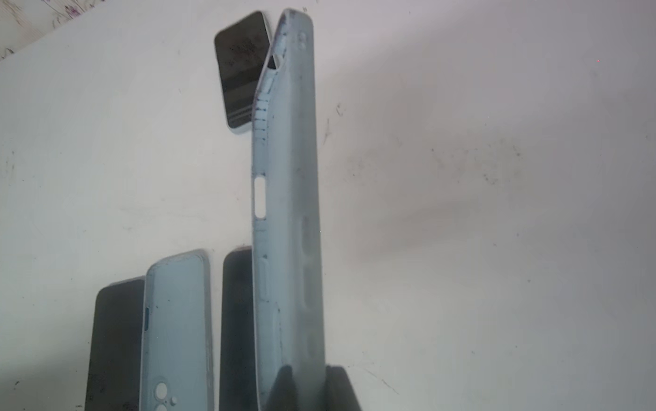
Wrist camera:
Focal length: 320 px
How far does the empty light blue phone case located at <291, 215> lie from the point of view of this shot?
8.9 cm
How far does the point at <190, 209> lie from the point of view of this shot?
34.7 cm
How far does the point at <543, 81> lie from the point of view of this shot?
28.0 cm
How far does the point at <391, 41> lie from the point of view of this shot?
33.2 cm
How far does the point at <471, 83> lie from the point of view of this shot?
29.6 cm
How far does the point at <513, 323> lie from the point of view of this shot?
23.9 cm
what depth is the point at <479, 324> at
24.4 cm
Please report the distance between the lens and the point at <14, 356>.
36.4 cm
